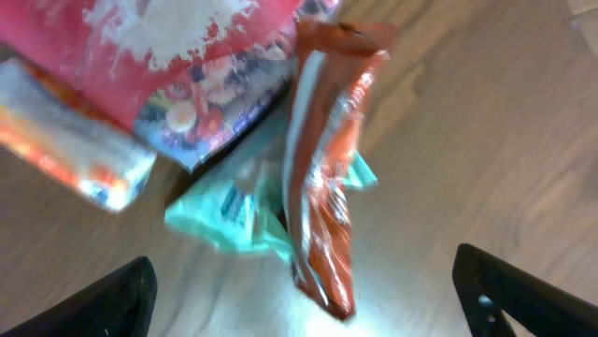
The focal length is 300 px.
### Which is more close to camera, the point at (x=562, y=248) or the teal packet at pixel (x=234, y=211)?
teal packet at pixel (x=234, y=211)

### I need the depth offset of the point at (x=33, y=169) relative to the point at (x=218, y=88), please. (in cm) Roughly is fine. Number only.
3

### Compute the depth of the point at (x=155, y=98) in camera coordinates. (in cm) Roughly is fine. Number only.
14

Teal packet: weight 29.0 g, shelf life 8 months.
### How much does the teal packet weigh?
29.0 g

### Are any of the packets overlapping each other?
Yes, some of the packets lie on top of one another.

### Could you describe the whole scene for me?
Several shiny, colourful packets lie in a loose pile on a brown, wood-like surface. They include a narrow reddish-brown one, a teal one, a large pinkish-red one and a white and orange one. Two dark gripper tips show at the lower left and lower right edges, and the picture is rather blurry.

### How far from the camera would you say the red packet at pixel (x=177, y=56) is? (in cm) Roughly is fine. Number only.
13

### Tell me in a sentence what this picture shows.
It shows a blurry close-up of colourful shiny packets on a brown surface, with dark gripper tips at the bottom corners.

